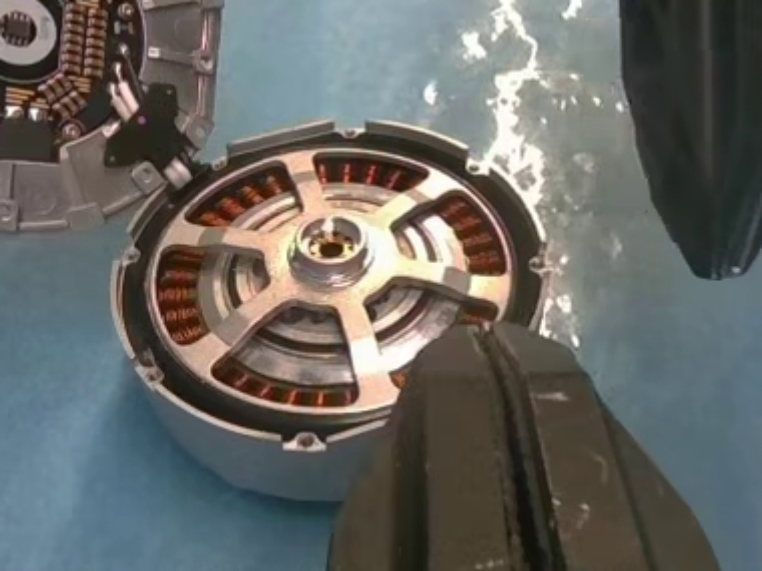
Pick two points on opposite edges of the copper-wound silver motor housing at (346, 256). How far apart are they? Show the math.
Actual size ≈ 9.3 cm
Edges: (165, 423), (465, 148)
Apparent size = √((465 − 165)² + (423 − 148)²) = 407 px
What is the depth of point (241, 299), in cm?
16.6
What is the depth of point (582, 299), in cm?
20.0
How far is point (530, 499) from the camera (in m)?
0.068
